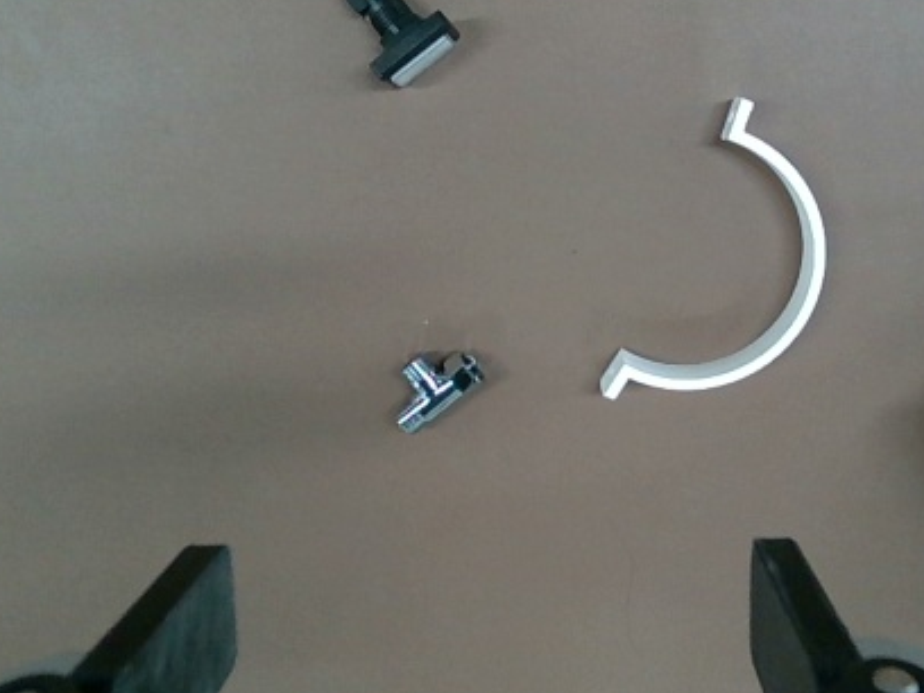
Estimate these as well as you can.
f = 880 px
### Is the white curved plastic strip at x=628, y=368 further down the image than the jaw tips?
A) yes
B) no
B

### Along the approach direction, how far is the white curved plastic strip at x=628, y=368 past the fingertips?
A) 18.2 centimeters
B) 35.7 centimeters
B

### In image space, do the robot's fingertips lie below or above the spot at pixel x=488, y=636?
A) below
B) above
B

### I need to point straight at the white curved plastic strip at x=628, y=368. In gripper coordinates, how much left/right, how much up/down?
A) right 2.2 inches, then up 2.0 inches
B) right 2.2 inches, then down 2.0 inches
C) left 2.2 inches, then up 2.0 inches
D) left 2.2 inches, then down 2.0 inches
B

